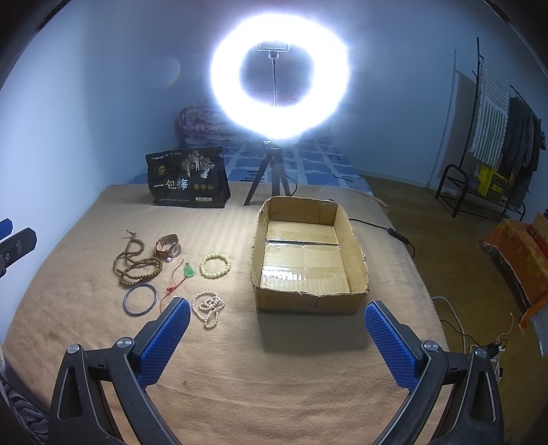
Q: Seen from the camera, which is farther off, the spot at pixel (385, 74) or the spot at pixel (274, 407)?
A: spot at pixel (385, 74)
Q: How far from the camera would you say the spot at pixel (393, 216) is (m)? A rough figure will do. Leave out the unit.
A: 1.25
Q: Estimate the depth separation of the spot at pixel (440, 297) relative to the spot at pixel (224, 382). Measure in m. A rough figure will do. Leave out the unit.
A: 0.47
Q: Give the 3D distance separating the spot at pixel (374, 150) and the spot at pixel (393, 216). Measure in m. A rough figure will do. Leave out the unit.
A: 0.75
Q: the camera and the spot at pixel (374, 150) less than 4 meters apart? Write 1 for yes and 0 for no.
A: 1
